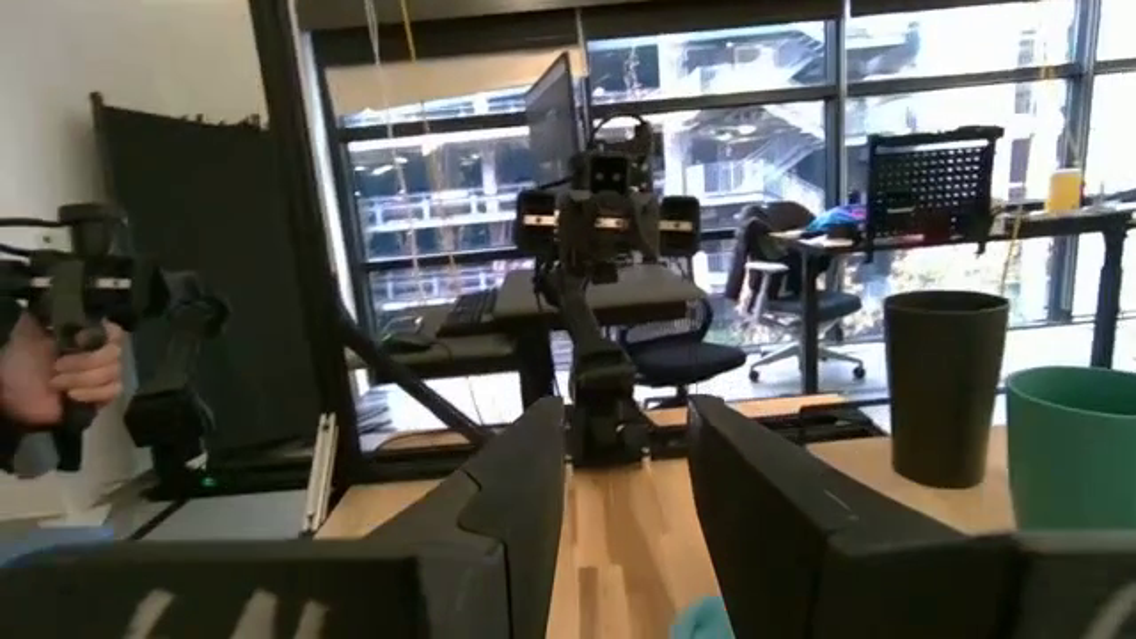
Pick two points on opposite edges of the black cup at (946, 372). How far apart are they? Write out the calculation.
Actual size ≈ 14.2 cm
Edge pixels: (946, 291), (946, 487)
Size in pixels = 487 - 291 = 196 px
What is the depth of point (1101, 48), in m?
3.81
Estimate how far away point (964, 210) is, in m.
2.33
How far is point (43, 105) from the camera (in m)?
2.65
